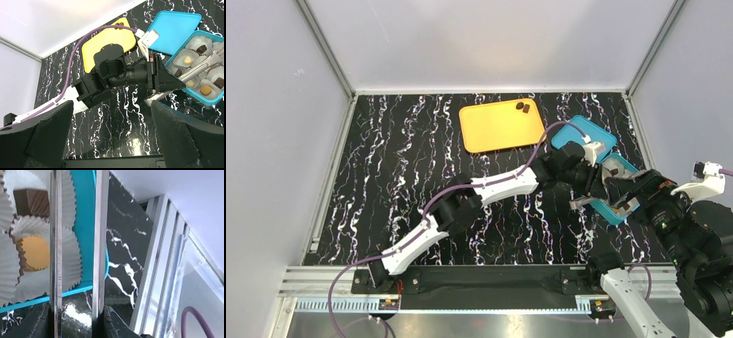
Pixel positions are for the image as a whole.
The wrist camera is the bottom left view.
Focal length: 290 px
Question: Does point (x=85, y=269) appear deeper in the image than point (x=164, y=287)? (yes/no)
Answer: No.

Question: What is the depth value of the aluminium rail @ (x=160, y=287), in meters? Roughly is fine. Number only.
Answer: 0.41

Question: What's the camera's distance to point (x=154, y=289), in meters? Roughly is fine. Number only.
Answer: 0.40

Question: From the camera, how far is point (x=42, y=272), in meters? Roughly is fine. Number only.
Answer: 0.24

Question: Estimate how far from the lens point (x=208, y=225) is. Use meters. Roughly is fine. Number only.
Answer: 0.50

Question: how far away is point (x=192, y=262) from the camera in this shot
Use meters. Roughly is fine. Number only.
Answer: 0.49

